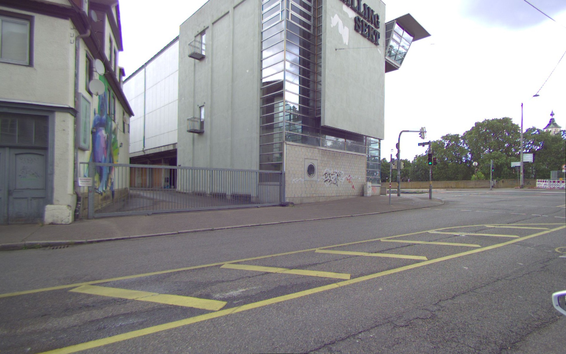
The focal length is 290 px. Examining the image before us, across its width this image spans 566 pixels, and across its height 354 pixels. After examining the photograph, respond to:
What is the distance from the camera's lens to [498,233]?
7798mm

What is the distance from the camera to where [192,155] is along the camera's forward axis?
25.5 meters

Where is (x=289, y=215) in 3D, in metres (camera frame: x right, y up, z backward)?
(0.18, -1.47, -12.18)

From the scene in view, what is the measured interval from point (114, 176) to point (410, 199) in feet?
62.0

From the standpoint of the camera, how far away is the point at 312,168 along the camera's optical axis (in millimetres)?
19548

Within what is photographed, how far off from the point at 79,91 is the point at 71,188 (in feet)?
11.6

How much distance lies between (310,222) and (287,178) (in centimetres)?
779

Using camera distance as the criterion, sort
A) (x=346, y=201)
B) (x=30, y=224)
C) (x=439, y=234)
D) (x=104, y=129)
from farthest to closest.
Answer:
1. (x=346, y=201)
2. (x=104, y=129)
3. (x=30, y=224)
4. (x=439, y=234)

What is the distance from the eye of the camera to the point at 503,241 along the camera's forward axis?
22.4 feet

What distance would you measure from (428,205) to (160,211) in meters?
13.7

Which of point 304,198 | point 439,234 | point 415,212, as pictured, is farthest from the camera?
point 304,198

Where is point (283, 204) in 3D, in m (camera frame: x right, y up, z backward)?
(-0.08, -1.39, -16.27)

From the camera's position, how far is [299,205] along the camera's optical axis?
629 inches

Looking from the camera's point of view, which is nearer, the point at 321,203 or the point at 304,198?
the point at 321,203

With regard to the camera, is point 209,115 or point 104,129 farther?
point 209,115

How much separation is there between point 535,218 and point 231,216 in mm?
11059

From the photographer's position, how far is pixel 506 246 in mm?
6424

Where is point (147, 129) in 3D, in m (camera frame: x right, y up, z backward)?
(-17.65, 6.12, -37.25)

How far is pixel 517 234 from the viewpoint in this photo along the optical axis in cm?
770

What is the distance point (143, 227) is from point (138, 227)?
0.41 feet

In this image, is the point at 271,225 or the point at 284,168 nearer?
the point at 271,225

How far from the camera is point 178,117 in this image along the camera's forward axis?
2736cm

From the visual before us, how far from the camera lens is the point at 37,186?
9.36 meters
